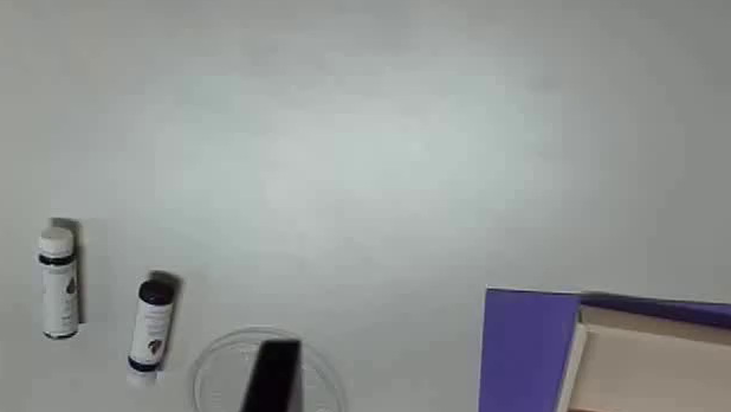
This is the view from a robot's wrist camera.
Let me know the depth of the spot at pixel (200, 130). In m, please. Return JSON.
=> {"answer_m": 0.555}
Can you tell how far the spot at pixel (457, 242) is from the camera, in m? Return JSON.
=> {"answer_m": 0.552}
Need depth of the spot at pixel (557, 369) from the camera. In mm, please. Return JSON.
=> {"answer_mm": 572}
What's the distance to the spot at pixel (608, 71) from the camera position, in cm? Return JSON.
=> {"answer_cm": 49.8}
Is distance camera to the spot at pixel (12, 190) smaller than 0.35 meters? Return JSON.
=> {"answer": false}
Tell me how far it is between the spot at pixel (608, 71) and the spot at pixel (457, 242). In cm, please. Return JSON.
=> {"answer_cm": 13.8}
